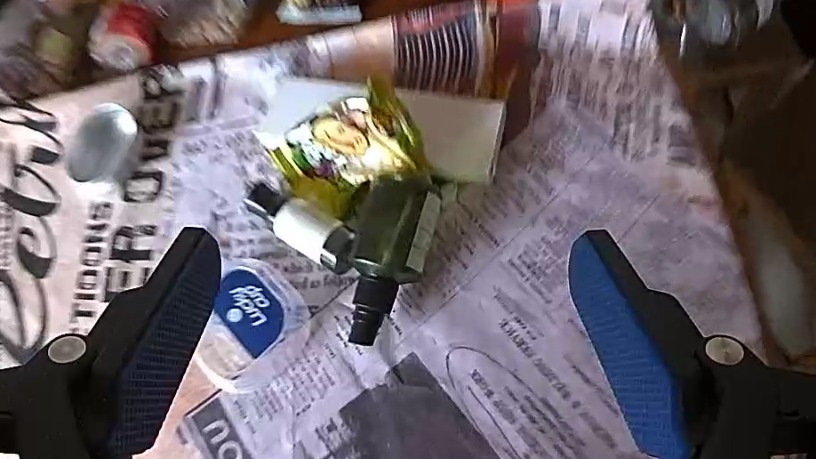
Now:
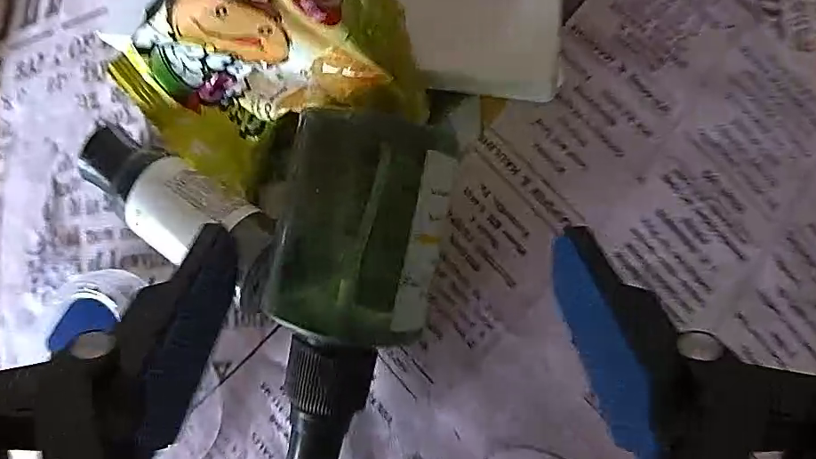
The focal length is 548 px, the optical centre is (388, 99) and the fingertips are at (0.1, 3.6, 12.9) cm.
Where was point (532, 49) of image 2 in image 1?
[482, 157]
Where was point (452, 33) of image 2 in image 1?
[444, 148]
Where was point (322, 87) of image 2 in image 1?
[383, 170]
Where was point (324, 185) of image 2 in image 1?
[380, 213]
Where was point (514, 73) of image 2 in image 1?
[472, 169]
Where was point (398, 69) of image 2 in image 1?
[419, 163]
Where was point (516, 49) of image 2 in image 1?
[473, 157]
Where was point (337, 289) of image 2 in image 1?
[382, 255]
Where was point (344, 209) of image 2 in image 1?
[388, 223]
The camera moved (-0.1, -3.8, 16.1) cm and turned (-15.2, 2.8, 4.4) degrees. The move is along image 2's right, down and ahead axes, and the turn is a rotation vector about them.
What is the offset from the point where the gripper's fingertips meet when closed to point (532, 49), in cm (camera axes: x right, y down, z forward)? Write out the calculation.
In image 1: (482, 157)
Lens distortion: small
Corrected for the turn = (482, 157) rotated by (15.2, -2.8, -4.4) degrees = (454, 4)
Disparity in x = 454 − 532 = -78 px
Pixels from centre = 454 − 388 = 66 px
Depth = (focal length × move right − pixels from centre × move ahead) ÷ disparity = (548 × (-0.1) − 66 × 16.1) ÷ (-78) = (-54.8 − 1062.6) ÷ (-78) = -1117.4 ÷ (-78) = 14.3 cm
Right of the camera = (x − centre x) × depth ÷ focal length = (532 − 388) × 14.3 ÷ 548 = 3.8 cm
Down from the camera = (y − centre y) × depth ÷ focal length = (49 − 99) × 14.3 ÷ 548 = -1.3 cm
Offset = (right, down, depth) − fingertips = (3.8, -1.3, 14.3) − (0.1, 3.6, 12.9) = (3.7, -4.9, 1.4) cm
If I closed now, would that point be between the fingertips? no
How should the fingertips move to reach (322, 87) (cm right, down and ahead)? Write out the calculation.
In image 1: (383, 170)
Lens distortion: small
Corrected for the turn = (383, 170) rotated by (15.2, -2.8, -4.4) degrees = (356, 25)
Disparity in y = 25 − 87 = -62 px
Pixels from centre = 25 − 99 = -74 px
Depth = (focal length × move down − pixels from centre × move ahead) ÷ disparity = (548 × (-3.8) − (-74) × 16.1) ÷ (-62) = (-2082.4 − (-1191.4)) ÷ (-62) = -891 ÷ (-62) = 14.4 cm
Right of the camera = (x − centre x) × depth ÷ focal length = (322 − 388) × 14.4 ÷ 548 = -1.7 cm
Down from the camera = (y − centre y) × depth ÷ focal length = (87 − 99) × 14.4 ÷ 548 = -0.3 cm
Offset = (right, down, depth) − fingertips = (-1.7, -0.3, 14.4) − (0.1, 3.6, 12.9) = (-1.8, -3.9, 1.5) cm
If I closed now, would that point be between the fingertips? no
